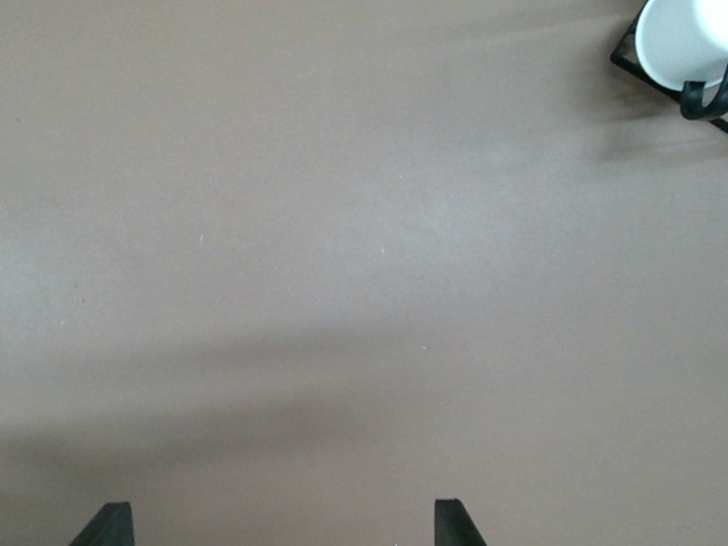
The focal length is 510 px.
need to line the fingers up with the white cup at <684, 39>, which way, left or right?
Right

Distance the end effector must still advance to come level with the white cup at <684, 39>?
0.243m

